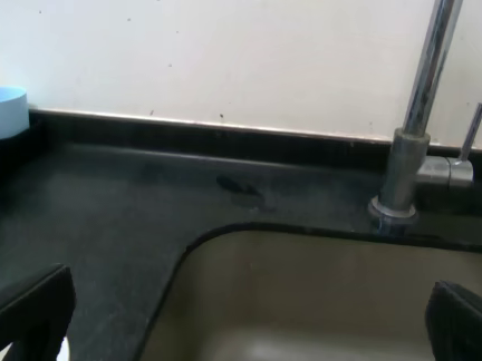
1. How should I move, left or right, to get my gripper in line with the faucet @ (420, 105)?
right
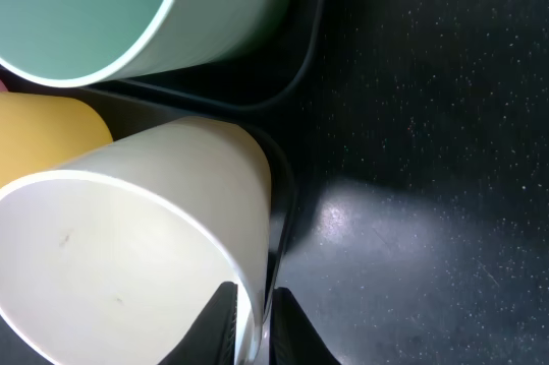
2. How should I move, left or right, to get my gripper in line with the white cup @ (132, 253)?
left
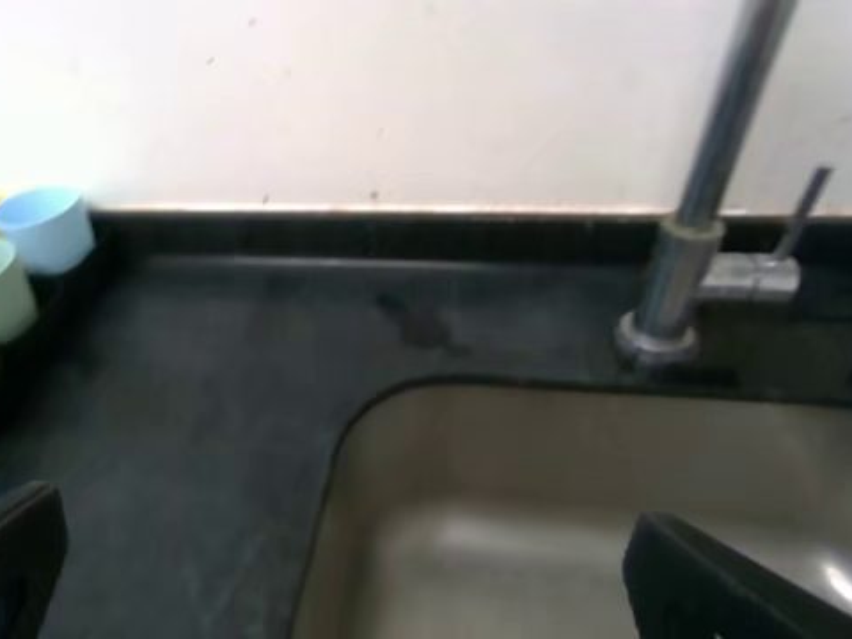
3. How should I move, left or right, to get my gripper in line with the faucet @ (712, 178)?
right
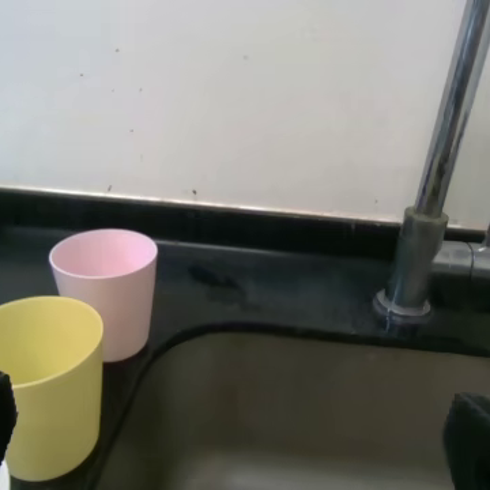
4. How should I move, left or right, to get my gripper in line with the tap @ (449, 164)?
right
